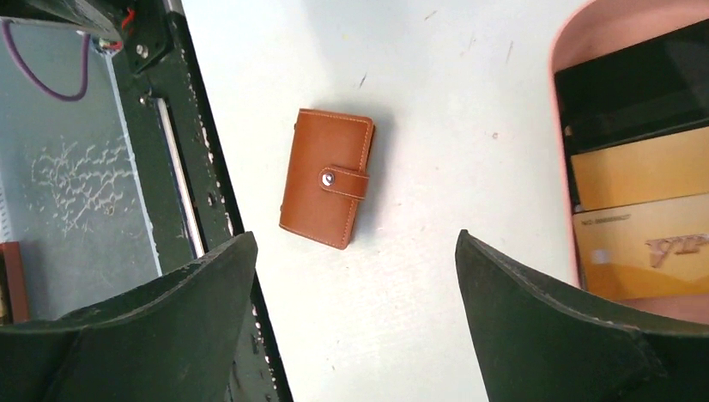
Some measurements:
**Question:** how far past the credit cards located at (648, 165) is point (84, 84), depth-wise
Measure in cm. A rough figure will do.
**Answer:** 28

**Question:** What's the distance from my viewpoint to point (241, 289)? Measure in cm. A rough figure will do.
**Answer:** 13

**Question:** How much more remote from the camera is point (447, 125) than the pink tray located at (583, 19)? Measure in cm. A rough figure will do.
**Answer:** 7

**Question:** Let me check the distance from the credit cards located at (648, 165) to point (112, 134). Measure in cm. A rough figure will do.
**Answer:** 54

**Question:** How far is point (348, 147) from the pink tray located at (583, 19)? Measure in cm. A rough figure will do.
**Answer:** 17

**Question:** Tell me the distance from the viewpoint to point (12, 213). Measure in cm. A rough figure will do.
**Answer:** 59

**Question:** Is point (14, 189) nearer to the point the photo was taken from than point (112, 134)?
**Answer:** No.

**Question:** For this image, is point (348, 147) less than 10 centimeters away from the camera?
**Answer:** No.

